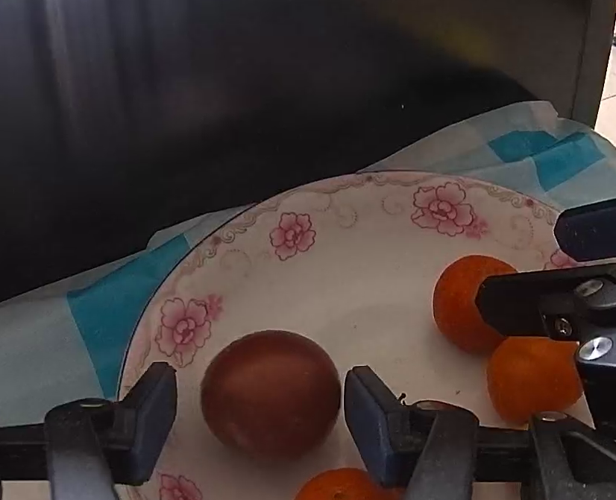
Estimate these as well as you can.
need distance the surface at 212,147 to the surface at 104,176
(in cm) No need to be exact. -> Roughly 4 cm.
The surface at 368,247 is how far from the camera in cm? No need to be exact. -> Roughly 22 cm.
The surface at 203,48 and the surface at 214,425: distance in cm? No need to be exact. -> Roughly 13 cm.
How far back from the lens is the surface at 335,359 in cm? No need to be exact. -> Roughly 19 cm.
